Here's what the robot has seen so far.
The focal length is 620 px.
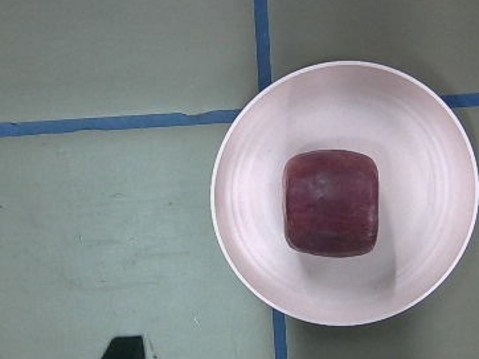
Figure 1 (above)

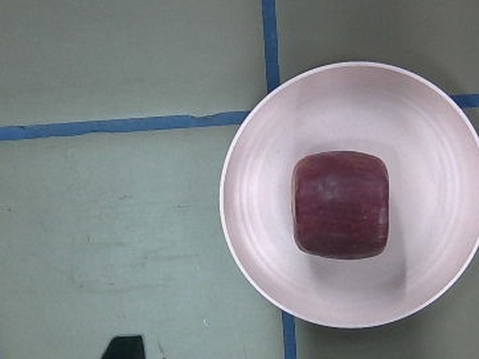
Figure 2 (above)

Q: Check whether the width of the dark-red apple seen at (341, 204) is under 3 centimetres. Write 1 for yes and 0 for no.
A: 0
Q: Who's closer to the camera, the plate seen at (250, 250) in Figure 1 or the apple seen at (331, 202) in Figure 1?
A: The apple.
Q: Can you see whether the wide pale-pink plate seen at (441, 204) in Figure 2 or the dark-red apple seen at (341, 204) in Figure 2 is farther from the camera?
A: The wide pale-pink plate.
